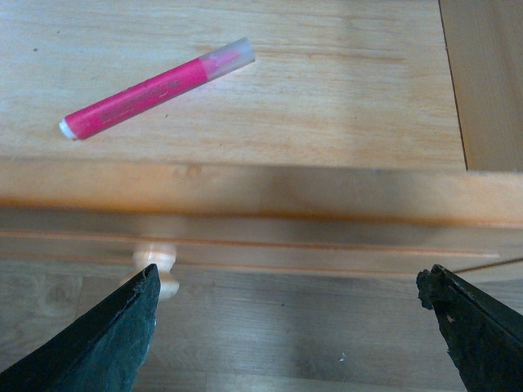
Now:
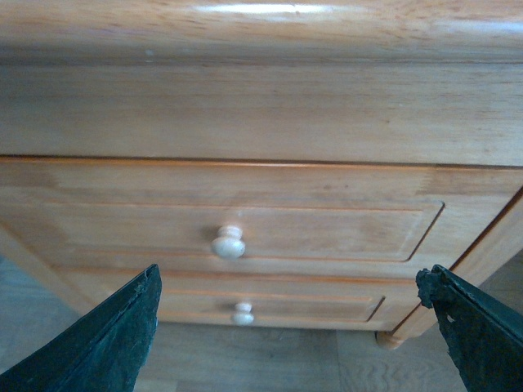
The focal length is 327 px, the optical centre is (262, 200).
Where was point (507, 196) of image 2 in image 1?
out of view
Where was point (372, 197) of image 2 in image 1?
out of view
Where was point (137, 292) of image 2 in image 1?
on the gripper
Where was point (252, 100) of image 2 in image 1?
out of view
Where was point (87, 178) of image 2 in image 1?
out of view
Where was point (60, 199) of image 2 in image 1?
out of view
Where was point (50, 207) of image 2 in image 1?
out of view
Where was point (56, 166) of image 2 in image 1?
out of view
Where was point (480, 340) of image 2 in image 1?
on the gripper
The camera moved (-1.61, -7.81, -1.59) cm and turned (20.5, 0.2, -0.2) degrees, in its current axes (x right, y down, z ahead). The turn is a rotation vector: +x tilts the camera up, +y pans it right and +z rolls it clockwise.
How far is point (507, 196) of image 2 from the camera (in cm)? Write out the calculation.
Same point in image 1: out of view, so can't triangulate
Estimated depth ≈ 20.0 cm
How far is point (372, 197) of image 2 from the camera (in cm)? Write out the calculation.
Same point in image 1: out of view, so can't triangulate
Estimated depth ≈ 20.5 cm
